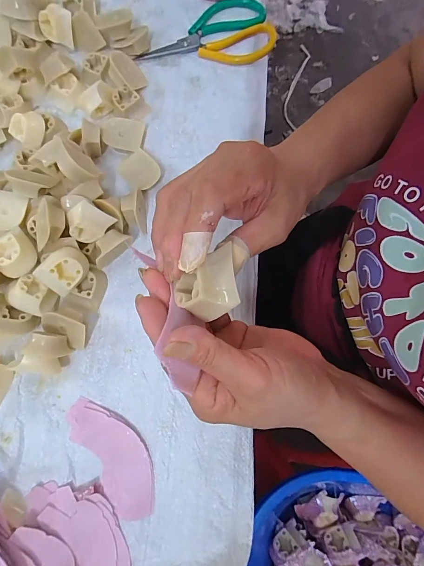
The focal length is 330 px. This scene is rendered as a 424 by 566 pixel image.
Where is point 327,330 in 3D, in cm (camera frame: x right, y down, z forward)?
(13.9, 5.7, 40.2)

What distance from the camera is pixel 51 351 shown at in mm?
331

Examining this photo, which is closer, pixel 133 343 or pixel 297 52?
pixel 133 343

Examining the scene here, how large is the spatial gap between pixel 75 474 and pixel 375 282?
0.34 meters

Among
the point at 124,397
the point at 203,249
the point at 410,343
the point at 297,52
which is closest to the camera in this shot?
the point at 203,249

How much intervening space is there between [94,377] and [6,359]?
101 millimetres

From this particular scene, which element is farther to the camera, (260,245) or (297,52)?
(297,52)

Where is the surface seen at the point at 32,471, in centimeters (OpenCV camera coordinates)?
(-18.5, 19.3, 34.1)

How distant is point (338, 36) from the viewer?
131.0 centimetres

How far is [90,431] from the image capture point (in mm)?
341

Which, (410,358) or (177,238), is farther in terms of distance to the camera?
(410,358)

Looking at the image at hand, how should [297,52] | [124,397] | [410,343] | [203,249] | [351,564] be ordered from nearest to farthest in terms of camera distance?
[203,249] → [410,343] → [124,397] → [351,564] → [297,52]

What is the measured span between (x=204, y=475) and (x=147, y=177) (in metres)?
0.34

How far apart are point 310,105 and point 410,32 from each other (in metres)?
0.53

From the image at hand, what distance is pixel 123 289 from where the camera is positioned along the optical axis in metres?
0.39

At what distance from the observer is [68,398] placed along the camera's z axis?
0.36m

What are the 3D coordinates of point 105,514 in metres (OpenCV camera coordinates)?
(-0.106, 0.230, 0.329)

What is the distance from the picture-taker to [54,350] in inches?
13.10

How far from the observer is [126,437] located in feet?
1.13

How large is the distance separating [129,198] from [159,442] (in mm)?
270

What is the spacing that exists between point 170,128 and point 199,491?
1.389 ft

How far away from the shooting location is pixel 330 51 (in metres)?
1.29

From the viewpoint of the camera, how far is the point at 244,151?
0.20 m
